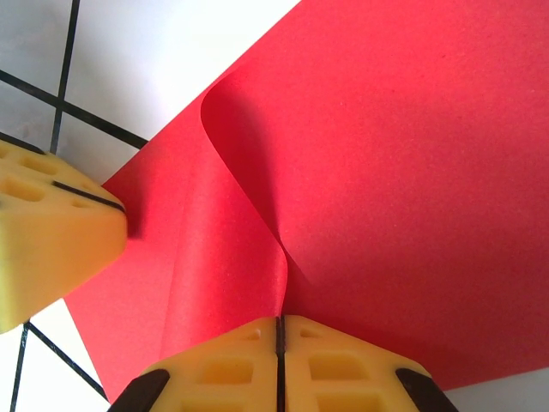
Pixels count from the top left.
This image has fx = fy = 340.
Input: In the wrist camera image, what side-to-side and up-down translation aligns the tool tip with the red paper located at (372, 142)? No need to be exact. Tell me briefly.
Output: Move the gripper 2 cm right and 5 cm up.
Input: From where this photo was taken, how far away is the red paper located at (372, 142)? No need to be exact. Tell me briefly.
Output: The depth is 8 cm.
